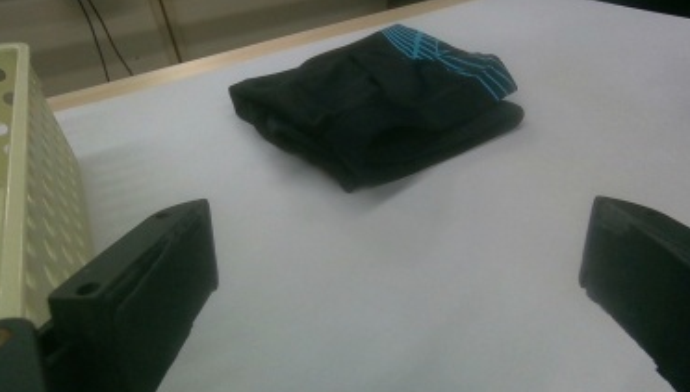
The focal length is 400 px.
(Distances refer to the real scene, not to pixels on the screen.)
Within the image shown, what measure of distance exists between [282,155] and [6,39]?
122.9cm

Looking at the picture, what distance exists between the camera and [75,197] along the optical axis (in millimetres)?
221

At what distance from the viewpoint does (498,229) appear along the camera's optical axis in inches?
8.51

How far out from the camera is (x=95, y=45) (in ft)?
3.92

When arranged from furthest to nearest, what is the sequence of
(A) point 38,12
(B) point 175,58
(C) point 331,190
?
1. (B) point 175,58
2. (A) point 38,12
3. (C) point 331,190

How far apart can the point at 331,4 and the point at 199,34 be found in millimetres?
541

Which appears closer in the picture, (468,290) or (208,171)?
(468,290)

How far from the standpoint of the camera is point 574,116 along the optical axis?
302 mm

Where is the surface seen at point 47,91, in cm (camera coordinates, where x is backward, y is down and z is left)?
(-118.0, -30.3, 86.6)

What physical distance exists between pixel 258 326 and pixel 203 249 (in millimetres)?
102

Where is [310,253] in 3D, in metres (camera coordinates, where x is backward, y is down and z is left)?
(-0.211, 0.030, 0.018)

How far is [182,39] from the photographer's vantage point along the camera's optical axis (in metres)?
1.37

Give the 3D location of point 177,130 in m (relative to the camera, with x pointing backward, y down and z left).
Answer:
(-0.317, -0.051, 0.131)

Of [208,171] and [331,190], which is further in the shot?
[208,171]

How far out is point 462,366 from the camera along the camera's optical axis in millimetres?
160

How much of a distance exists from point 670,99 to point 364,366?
13.05 inches

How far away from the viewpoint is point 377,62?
1.032 ft

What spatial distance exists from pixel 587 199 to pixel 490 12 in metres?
0.37

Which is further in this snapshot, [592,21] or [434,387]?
[592,21]

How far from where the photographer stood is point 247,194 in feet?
0.83

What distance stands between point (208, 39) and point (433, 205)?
1414 millimetres

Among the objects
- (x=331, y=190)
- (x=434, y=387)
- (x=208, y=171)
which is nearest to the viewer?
(x=434, y=387)

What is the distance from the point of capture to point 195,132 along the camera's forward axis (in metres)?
0.31
